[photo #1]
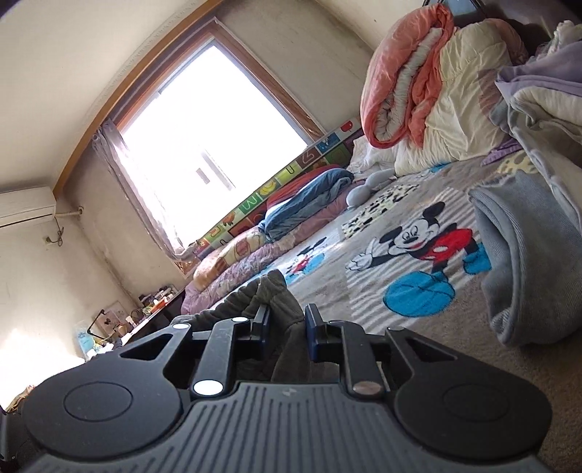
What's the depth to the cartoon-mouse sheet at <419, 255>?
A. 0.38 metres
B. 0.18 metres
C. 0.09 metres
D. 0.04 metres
A. 0.38 metres
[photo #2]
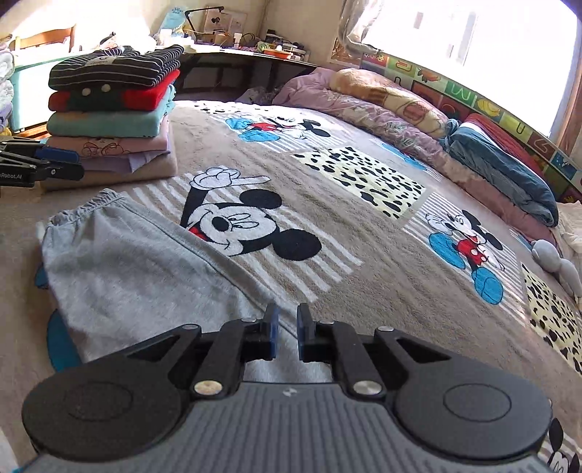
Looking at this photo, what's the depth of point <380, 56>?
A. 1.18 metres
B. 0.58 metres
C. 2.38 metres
A. 1.18 metres
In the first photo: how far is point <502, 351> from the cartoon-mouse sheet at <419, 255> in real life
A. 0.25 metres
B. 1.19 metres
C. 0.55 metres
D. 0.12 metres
A. 0.25 metres
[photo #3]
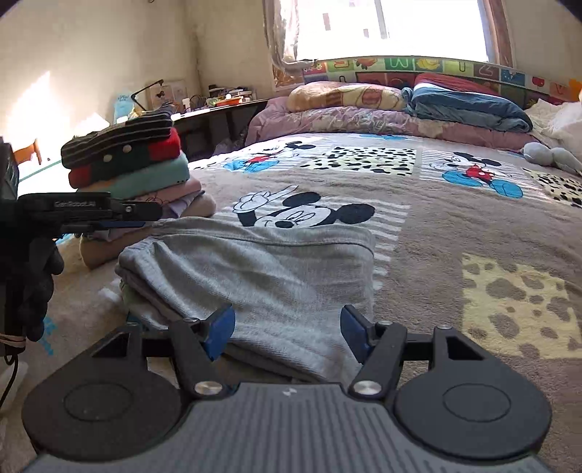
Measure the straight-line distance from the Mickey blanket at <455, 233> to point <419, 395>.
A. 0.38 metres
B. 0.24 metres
B. 0.24 metres
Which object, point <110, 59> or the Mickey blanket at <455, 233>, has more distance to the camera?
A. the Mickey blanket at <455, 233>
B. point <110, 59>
B. point <110, 59>
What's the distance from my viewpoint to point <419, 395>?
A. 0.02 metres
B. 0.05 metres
B. 0.05 metres
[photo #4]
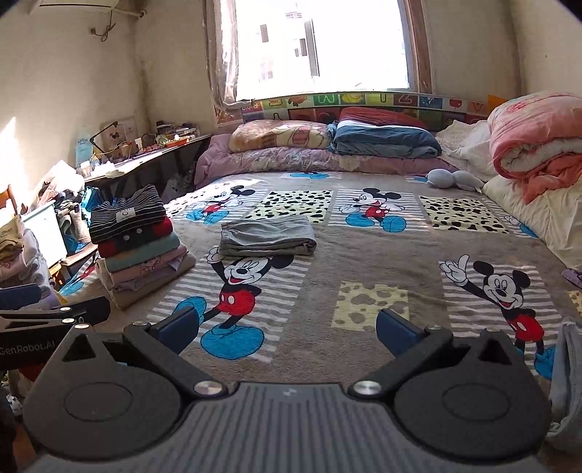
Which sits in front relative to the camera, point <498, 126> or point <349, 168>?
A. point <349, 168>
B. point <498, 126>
B. point <498, 126>
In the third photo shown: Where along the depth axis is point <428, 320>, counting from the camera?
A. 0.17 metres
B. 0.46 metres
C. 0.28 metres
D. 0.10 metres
A. 0.17 metres
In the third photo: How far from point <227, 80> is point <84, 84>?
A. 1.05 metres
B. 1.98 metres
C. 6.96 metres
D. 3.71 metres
A. 1.05 metres
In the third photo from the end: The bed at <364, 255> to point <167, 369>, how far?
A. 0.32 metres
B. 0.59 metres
A. 0.32 metres
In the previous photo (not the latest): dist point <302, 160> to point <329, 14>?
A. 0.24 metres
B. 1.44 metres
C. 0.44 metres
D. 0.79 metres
B. 1.44 metres
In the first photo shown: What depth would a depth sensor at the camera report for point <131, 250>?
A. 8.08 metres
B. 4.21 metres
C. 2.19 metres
C. 2.19 metres
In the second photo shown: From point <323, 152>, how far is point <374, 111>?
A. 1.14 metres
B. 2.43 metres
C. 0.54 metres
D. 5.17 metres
C. 0.54 metres
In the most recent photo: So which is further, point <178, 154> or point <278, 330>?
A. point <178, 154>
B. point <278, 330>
A. point <178, 154>
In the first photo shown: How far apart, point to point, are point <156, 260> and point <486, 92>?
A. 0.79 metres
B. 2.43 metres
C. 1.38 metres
B. 2.43 metres
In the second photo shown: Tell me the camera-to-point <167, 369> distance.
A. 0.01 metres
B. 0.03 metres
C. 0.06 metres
C. 0.06 metres
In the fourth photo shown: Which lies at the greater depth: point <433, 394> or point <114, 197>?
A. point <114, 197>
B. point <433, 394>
A. point <114, 197>
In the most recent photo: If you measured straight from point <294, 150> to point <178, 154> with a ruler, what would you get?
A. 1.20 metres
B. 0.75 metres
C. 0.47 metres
A. 1.20 metres
